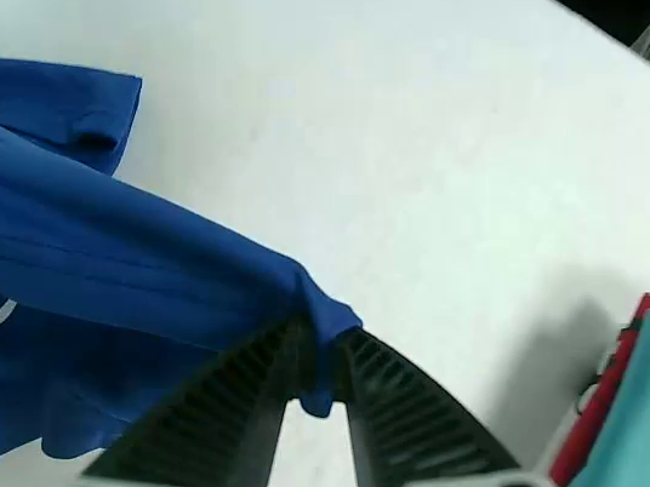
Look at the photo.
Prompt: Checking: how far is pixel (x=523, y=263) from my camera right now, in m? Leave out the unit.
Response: 0.305

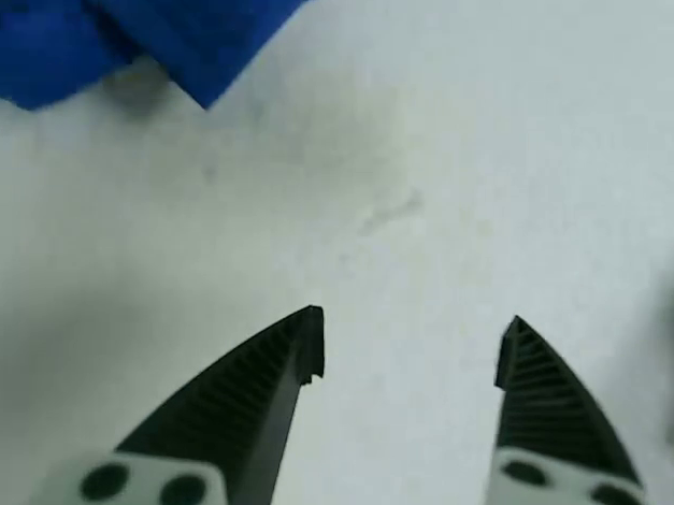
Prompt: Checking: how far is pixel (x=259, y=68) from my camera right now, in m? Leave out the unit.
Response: 0.193

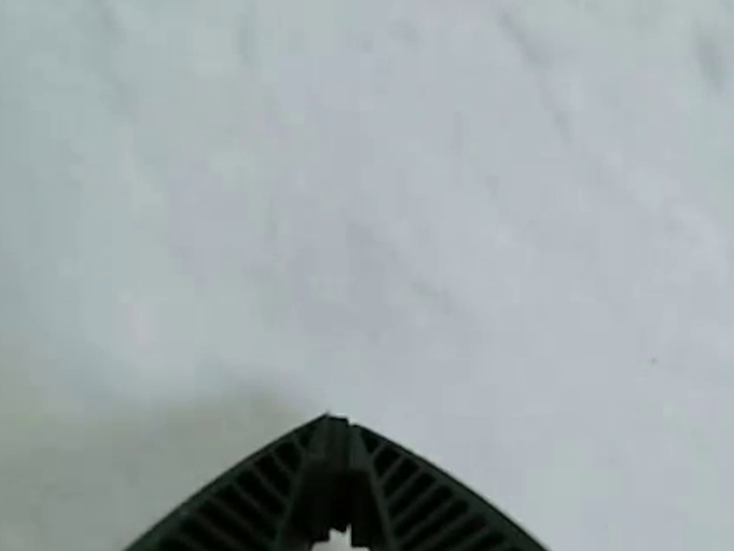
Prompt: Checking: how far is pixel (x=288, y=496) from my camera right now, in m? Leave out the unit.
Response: 0.106

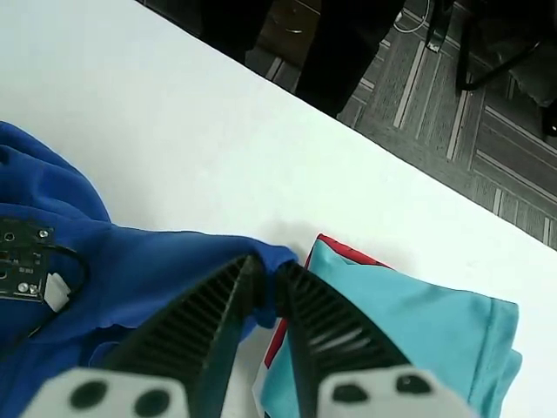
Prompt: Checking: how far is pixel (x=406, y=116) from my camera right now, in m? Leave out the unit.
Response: 1.380

